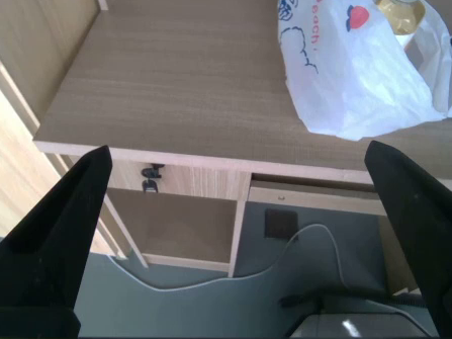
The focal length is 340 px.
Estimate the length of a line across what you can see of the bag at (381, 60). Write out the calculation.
True size ≈ 21.8 cm
Endpoints: (284, 60), (451, 60)
Size in pixels = 451 − 284 = 167 px
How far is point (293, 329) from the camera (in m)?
0.983
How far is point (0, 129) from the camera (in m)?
0.541
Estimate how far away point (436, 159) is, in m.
0.460
